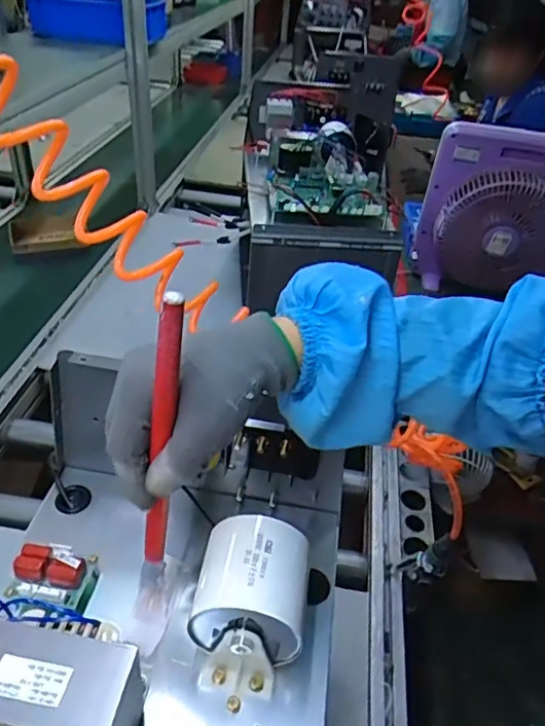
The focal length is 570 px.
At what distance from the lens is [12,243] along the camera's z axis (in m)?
1.255

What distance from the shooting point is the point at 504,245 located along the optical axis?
1.145 metres

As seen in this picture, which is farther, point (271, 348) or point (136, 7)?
point (136, 7)

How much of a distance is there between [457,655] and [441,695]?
0.320 ft

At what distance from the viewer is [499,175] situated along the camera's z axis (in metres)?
1.087

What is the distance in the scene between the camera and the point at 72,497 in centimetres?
50.5

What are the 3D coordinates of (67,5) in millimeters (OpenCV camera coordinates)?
(-436, -760, 1216)

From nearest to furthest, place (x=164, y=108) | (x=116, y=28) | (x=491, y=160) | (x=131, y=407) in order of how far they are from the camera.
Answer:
(x=131, y=407) < (x=491, y=160) < (x=116, y=28) < (x=164, y=108)

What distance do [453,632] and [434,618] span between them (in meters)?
0.052

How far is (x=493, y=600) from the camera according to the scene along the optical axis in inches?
53.94

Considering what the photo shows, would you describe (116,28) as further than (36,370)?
Yes

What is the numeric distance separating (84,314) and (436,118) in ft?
5.501

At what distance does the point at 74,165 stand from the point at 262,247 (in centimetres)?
85.0

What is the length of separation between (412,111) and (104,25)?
1.317m

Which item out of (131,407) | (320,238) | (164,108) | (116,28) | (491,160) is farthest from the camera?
(164,108)

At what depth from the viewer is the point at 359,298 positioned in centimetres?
33.3

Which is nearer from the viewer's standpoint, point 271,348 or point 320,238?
point 271,348

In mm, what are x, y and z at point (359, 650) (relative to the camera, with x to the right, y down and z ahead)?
(100, 332, 661)

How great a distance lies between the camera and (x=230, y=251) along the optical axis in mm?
1186

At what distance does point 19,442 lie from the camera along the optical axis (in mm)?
917

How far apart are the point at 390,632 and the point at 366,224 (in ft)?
2.105

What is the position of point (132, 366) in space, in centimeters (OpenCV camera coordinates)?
(-8.2, 0.2, 33.4)

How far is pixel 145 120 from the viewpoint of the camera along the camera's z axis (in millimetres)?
1397
